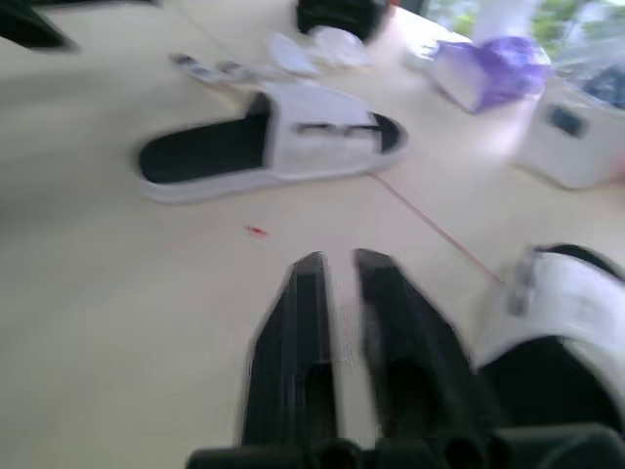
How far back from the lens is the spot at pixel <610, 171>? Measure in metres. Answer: 0.357
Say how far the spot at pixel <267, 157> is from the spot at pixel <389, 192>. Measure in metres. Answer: 0.118
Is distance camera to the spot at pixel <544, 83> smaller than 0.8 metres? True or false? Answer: true
